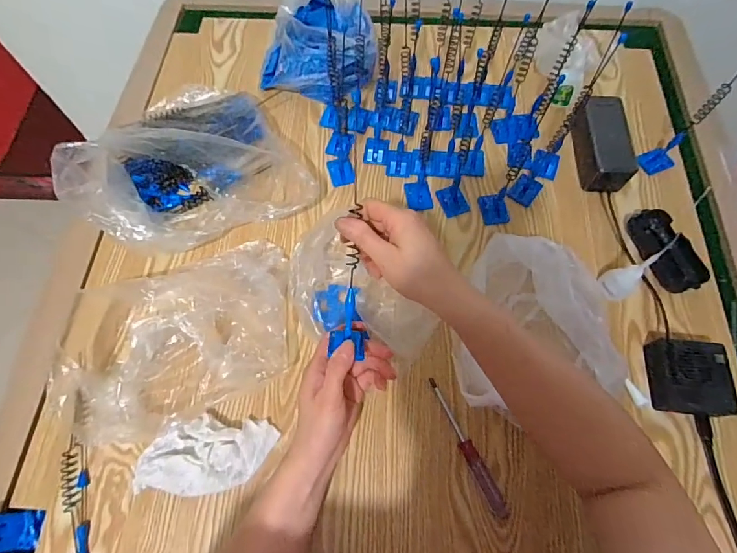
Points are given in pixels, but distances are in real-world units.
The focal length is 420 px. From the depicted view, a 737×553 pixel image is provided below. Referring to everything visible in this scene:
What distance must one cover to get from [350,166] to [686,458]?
535mm

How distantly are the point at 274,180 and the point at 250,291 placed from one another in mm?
180

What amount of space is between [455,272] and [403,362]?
186 millimetres

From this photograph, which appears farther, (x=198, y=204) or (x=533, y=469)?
(x=198, y=204)

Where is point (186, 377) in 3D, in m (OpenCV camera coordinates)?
(-0.212, 0.118, 0.485)

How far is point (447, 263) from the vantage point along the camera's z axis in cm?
33.8

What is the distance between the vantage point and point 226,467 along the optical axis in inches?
17.33

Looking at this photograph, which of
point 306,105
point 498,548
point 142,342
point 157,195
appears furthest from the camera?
point 306,105

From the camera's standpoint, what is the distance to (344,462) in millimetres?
451

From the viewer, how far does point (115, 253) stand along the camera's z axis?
55.1 centimetres

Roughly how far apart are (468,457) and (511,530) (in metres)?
0.080

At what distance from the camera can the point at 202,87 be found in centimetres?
63.9

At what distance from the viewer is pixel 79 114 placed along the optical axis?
1.037m

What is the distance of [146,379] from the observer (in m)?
0.468

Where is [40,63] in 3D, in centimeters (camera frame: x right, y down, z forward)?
(-75.4, -49.1, 95.7)

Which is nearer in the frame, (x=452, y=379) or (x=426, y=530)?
(x=426, y=530)

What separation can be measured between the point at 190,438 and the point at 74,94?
3.221 ft

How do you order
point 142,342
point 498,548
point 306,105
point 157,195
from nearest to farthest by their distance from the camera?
1. point 498,548
2. point 142,342
3. point 157,195
4. point 306,105

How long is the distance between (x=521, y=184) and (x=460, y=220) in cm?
9.7

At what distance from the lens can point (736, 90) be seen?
120.3cm

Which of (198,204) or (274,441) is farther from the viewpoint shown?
(198,204)

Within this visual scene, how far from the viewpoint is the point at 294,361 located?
0.493m

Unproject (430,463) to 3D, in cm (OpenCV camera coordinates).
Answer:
(6.8, 20.2, 45.0)
